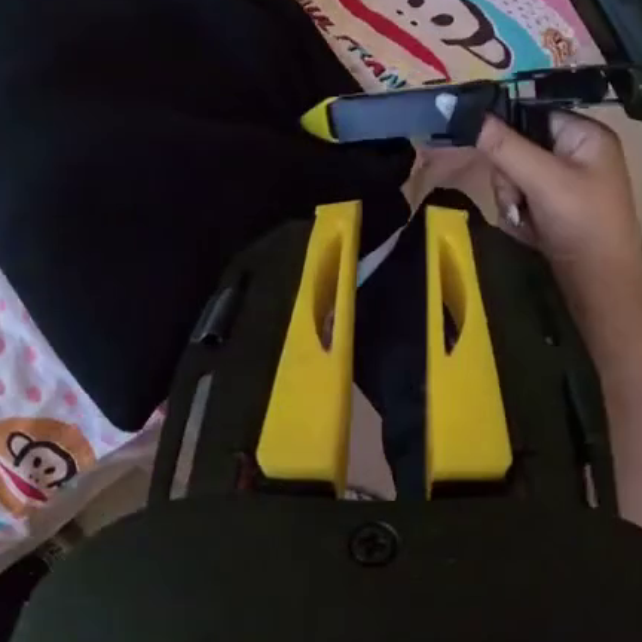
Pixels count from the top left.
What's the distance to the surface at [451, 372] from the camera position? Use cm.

7.8 centimetres.

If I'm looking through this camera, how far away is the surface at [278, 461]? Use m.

0.071 metres.

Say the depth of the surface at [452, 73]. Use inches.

12.9 inches.

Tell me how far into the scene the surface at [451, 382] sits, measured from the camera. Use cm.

7.7 centimetres.

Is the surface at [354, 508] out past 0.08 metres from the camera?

No.

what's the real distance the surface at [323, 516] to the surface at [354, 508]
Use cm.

0.4 centimetres.

